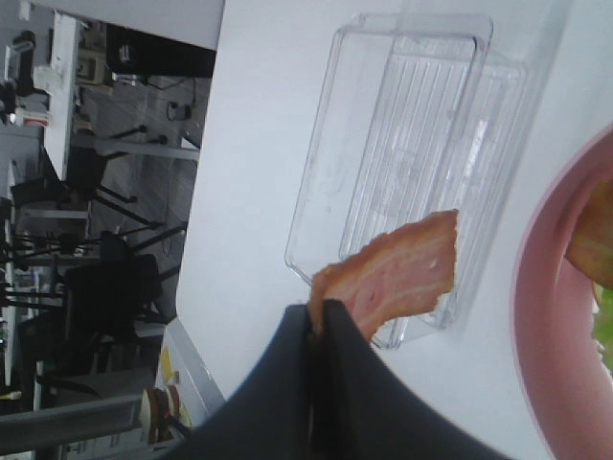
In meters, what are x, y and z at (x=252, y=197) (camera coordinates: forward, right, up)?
(0.551, -0.064, 0.017)

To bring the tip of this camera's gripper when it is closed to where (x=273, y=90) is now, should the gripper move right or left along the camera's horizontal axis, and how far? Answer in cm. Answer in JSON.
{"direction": "left", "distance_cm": 3.7}

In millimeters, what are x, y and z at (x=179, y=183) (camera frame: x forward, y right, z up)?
(3083, -822, 187)

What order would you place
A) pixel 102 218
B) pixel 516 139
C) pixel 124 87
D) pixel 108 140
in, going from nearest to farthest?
pixel 516 139 → pixel 108 140 → pixel 124 87 → pixel 102 218

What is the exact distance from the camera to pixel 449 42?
321 millimetres

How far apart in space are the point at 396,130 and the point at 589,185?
0.514ft

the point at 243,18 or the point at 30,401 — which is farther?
the point at 30,401

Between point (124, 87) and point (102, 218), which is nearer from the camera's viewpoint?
point (124, 87)

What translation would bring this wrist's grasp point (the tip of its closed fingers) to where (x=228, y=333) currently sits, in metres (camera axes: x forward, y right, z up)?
(0.476, -0.099, -0.120)

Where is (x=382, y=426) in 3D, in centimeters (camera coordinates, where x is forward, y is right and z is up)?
(6.7, 1.0, -3.0)

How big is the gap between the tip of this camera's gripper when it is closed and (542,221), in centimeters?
15.8

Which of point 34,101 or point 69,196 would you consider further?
point 69,196

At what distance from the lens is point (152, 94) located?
3.299 m

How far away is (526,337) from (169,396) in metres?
1.450

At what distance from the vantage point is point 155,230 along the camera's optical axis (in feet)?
11.042

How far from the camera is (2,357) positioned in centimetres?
362.6

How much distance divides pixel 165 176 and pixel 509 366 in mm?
3228

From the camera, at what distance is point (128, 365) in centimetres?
377.5

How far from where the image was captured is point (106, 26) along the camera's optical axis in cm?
128.6

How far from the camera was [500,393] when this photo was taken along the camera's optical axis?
27.8 centimetres

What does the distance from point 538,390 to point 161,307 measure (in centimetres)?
270.3

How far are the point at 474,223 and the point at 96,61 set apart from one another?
153.59 inches

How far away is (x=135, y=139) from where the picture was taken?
356.3 cm

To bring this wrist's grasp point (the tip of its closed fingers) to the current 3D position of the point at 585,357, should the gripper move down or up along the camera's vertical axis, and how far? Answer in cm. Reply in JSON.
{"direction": "down", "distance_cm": 3.8}

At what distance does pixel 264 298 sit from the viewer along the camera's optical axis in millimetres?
521

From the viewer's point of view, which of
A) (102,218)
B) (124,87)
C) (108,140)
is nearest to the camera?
(108,140)

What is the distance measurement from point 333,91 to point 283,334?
347 mm
